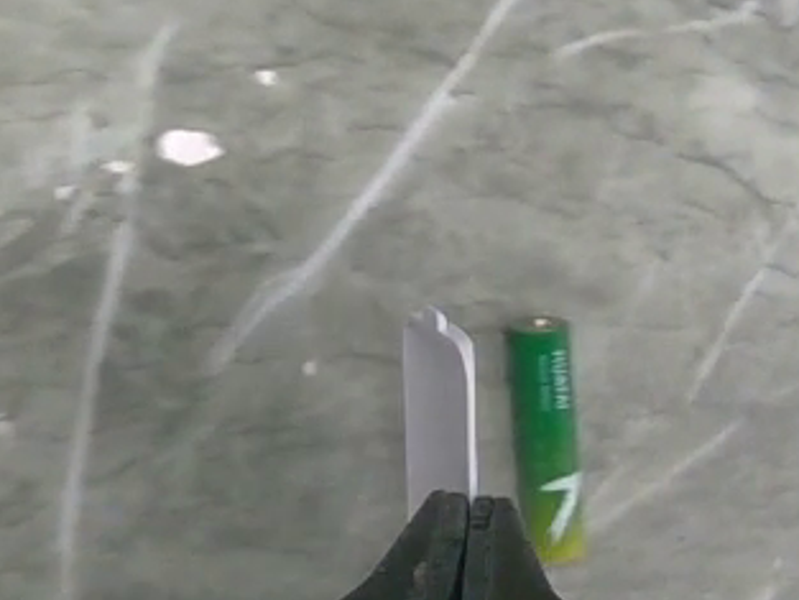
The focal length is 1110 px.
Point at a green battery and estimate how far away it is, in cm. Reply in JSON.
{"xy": [539, 338], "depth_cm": 18.8}
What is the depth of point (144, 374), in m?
0.161
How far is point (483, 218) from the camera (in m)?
0.185
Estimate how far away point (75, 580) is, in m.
0.162
